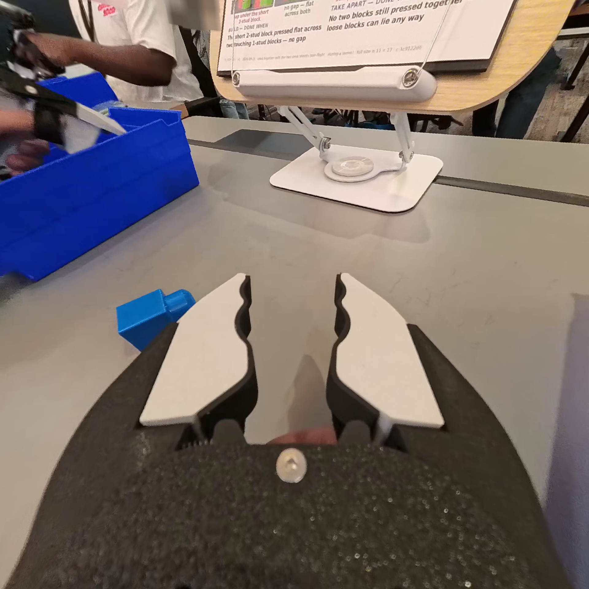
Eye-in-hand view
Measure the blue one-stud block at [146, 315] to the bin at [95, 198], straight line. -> 8.6in.
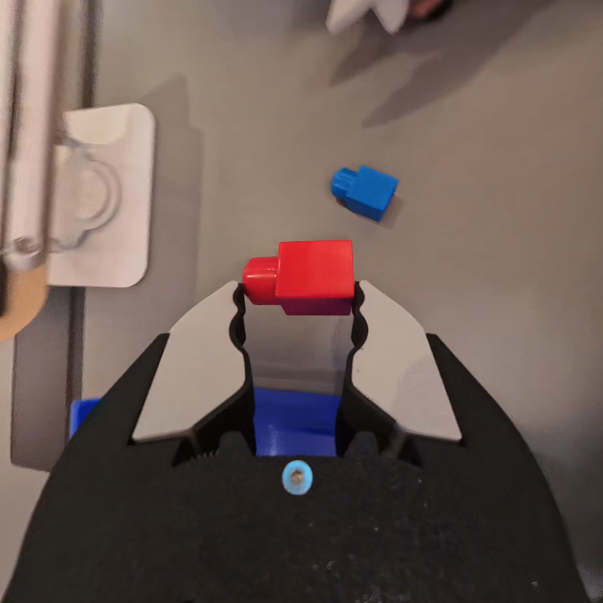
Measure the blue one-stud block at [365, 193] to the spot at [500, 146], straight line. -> 5.3in.
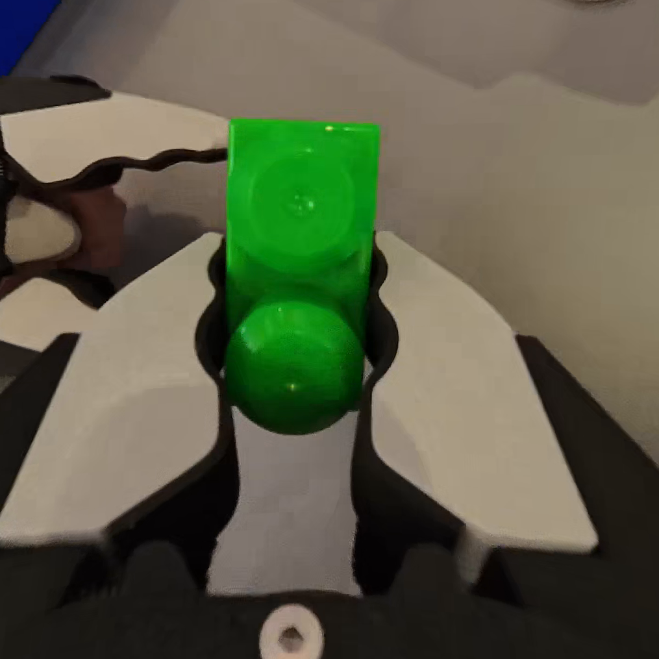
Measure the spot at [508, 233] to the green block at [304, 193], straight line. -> 7.7in.
